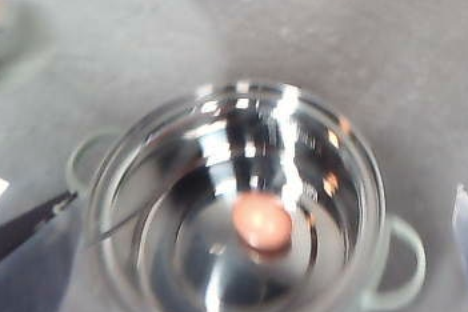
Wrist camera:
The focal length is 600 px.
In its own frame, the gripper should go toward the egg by 1.5 cm to the left and 22.3 cm down.
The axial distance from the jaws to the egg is 33.4 cm.
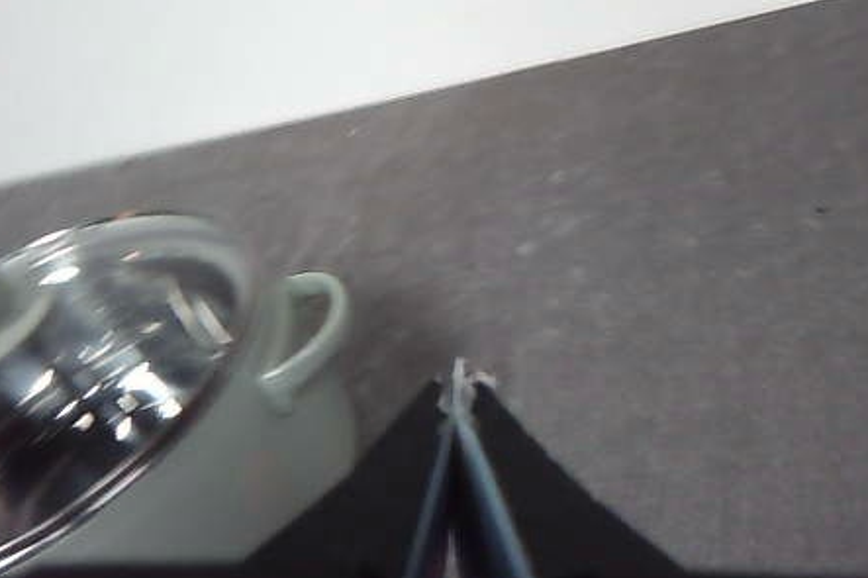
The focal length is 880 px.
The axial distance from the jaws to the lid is 31.3 cm.
